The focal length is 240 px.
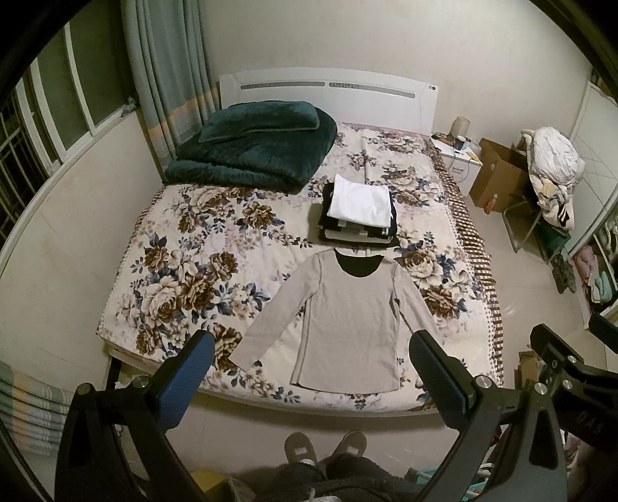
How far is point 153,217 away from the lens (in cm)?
102.9

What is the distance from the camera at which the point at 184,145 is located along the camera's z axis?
1182mm

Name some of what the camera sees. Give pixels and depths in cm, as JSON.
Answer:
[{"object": "floral bed", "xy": [185, 270], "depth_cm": 84.4}, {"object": "folded dark green blanket", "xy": [254, 151], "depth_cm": 107.8}, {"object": "beige long-sleeved shirt", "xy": [343, 320], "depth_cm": 74.3}]

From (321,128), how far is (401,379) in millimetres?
1324

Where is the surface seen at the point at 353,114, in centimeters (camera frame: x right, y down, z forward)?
(35.3, -118.7, 167.4)

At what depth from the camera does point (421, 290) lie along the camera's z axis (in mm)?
794

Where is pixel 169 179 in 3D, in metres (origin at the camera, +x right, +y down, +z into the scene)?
(-0.834, -0.474, 1.177)

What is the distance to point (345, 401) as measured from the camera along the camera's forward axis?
60.7cm

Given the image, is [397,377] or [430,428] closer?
[397,377]

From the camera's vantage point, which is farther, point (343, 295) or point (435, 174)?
point (435, 174)

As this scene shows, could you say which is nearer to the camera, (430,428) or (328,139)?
(430,428)

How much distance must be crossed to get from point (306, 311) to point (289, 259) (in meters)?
0.21

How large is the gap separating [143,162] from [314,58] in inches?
57.77

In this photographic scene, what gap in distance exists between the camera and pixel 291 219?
998 millimetres

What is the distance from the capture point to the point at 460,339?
677mm

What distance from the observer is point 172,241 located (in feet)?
3.06

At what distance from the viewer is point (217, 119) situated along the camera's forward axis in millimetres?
1159

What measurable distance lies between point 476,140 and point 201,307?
2.54 meters
